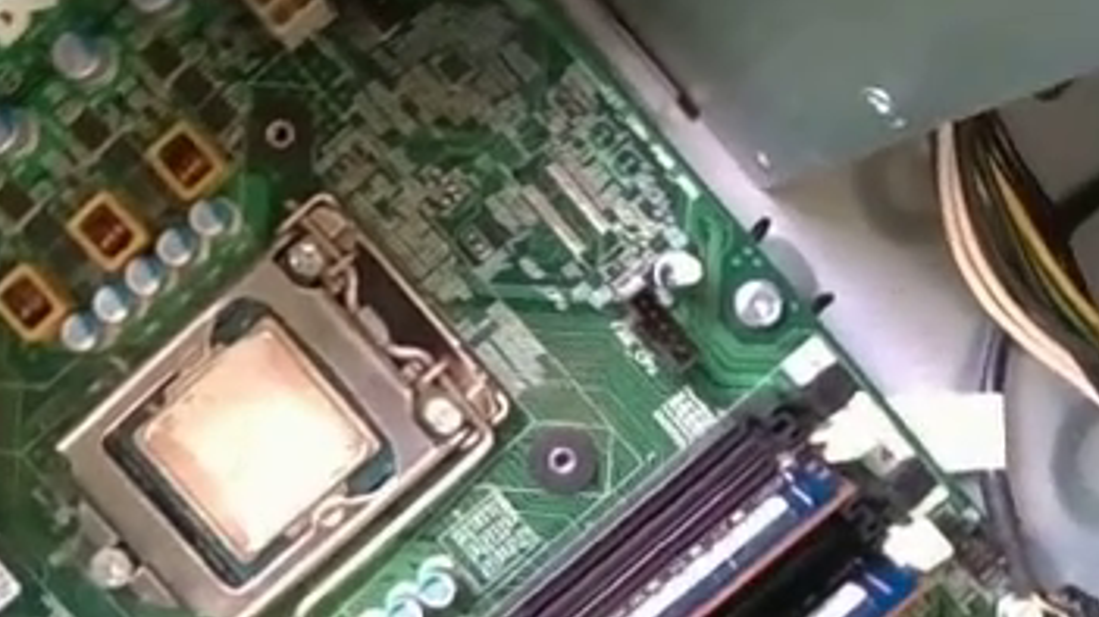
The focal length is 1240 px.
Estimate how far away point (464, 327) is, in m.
0.217
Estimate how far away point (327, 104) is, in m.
0.214
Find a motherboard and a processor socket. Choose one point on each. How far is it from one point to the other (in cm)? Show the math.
Motherboard: pixel (186, 383), depth ≈ 21.3 cm
Processor socket: pixel (277, 440), depth ≈ 21.4 cm
Gap across the image ≈ 1.8 cm
Depth gap = 21.4 - 21.3 = 0.1 cm
Total distance = √(gap across the image² + depth gap²) = √(1.8² + 0.1²) = 1.8 cm
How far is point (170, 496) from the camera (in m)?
0.217
